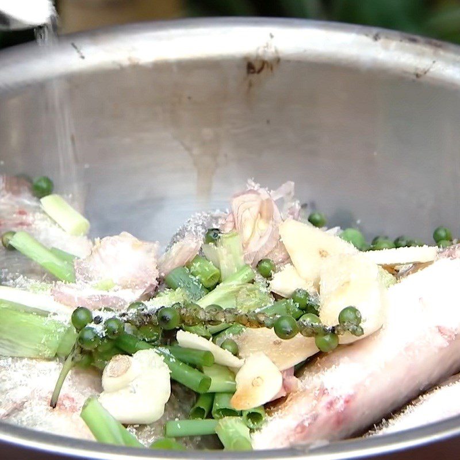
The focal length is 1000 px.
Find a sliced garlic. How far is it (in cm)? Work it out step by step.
Location: (352, 292)
Edges: (340, 255), (366, 334)
Size in the image = sqrt((366 - 340)^2 + (334 - 255)^2) = 83 px
Real size ≈ 2.1 cm
Depth = focal length * real size / size in the image = 1000 * 2.1 / 83 = 25.3 cm
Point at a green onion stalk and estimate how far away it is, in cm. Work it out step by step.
Location: (106, 425)
Edges: (83, 406), (143, 447)
Size in the image = sqrt((143 - 83)^2 + (447 - 406)^2) = 73 px
Real size ≈ 1.7 cm
Depth = focal length * real size / size in the image = 1000 * 1.7 / 73 = 23.3 cm
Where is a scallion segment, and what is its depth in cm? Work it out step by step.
Location: (171, 363)
Edges: (118, 336), (209, 386)
Size in the image = sqrt((209 - 118)^2 + (386 - 336)^2) = 104 px
Real size ≈ 2.6 cm
Depth = focal length * real size / size in the image = 1000 * 2.6 / 104 = 25.0 cm
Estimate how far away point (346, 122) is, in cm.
34.2
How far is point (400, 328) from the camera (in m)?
0.26
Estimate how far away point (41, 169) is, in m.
0.34
